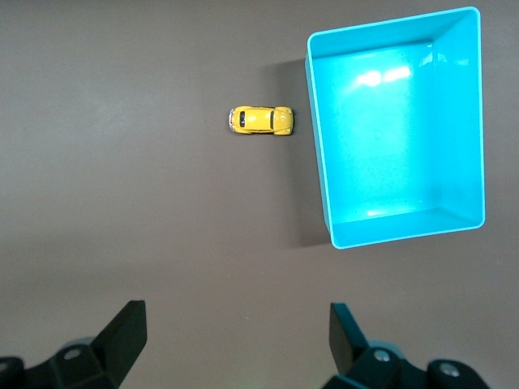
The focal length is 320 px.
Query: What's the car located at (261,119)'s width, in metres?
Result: Close to 0.043 metres.
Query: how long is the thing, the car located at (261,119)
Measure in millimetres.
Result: I'd put the car located at (261,119) at 112 millimetres.
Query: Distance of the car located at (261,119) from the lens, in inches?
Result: It's about 20.7 inches away.
